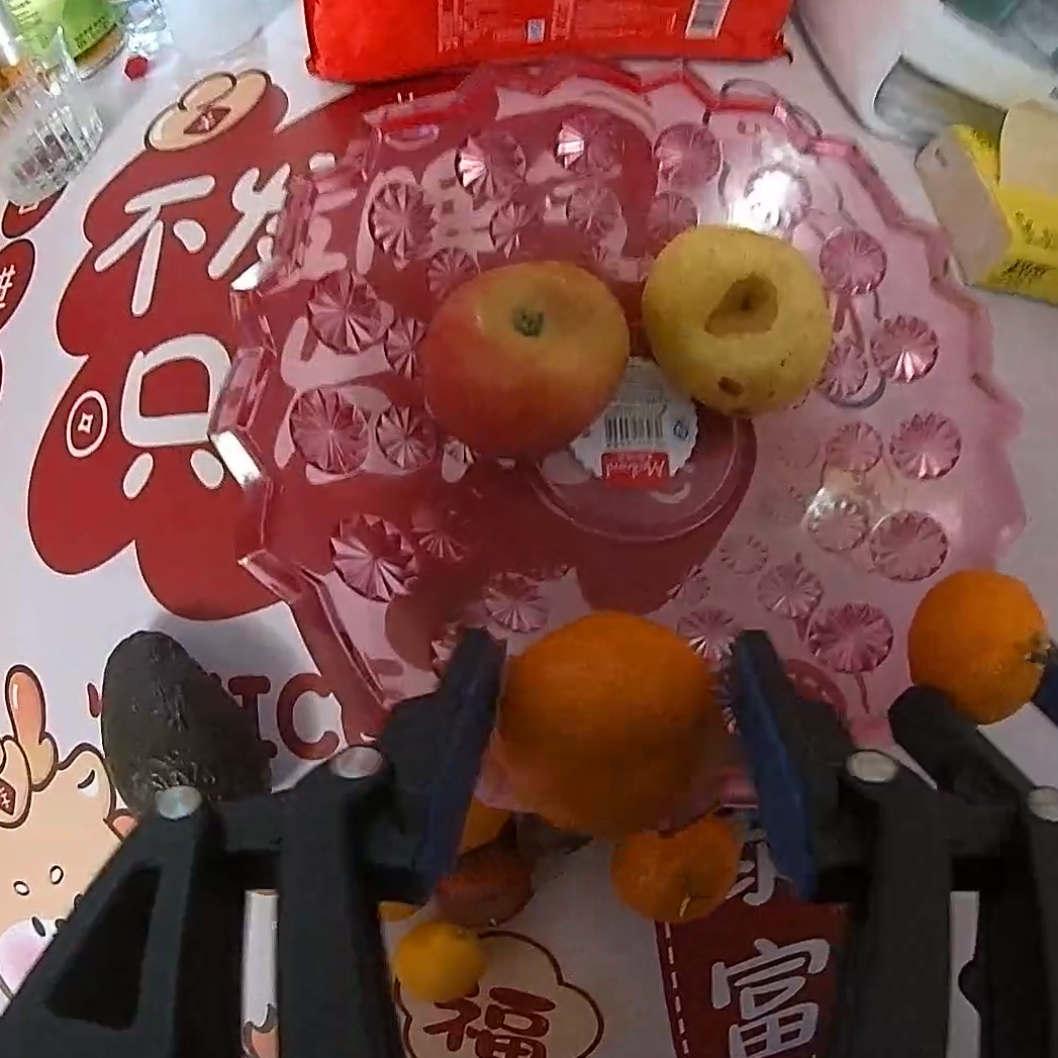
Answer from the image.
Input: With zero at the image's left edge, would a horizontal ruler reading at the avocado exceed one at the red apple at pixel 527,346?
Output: No.
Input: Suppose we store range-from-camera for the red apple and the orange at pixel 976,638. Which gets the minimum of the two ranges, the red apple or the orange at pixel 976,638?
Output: The orange.
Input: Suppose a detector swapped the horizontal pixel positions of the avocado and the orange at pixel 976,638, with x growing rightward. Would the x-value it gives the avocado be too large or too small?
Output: Too large.
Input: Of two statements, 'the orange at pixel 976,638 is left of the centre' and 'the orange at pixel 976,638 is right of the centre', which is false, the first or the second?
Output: The first.
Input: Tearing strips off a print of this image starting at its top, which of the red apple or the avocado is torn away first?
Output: The red apple.
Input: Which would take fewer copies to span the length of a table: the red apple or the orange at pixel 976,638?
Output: The red apple.
